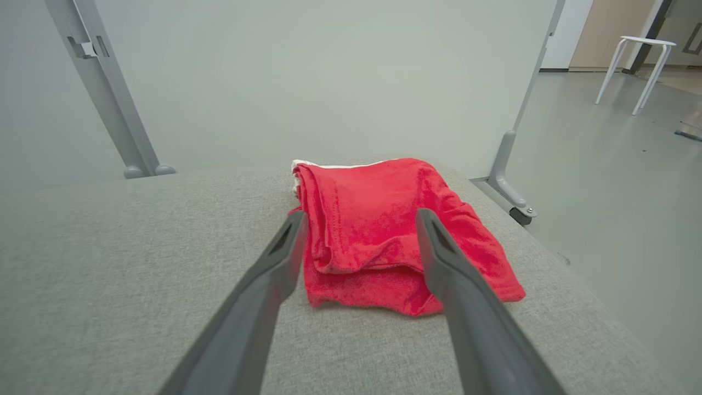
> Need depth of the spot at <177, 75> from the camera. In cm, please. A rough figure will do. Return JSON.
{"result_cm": 51}
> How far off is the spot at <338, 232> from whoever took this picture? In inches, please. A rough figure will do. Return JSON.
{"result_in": 7}
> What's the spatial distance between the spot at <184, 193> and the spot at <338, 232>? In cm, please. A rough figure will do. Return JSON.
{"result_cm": 21}
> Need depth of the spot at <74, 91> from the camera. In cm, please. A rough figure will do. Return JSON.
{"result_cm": 49}
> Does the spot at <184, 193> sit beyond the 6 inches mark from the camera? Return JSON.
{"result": true}
